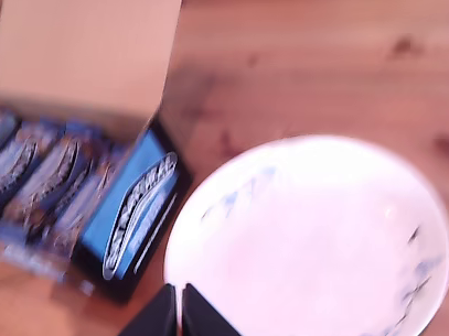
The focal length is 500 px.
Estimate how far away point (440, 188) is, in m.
0.369
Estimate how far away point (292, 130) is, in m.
0.458
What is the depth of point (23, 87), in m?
0.495
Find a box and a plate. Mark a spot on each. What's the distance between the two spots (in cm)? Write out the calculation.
Box: pixel (88, 21), depth ≈ 45.0 cm
Plate: pixel (316, 240), depth ≈ 37.4 cm
Gap in the image plane ≈ 26.4 cm
Depth gap = 45.0 - 37.4 = 7.6 cm
Straight-line distance = √(gap in the image plane² + depth gap²) = √(26.4² + 7.6²) = 27.5 cm
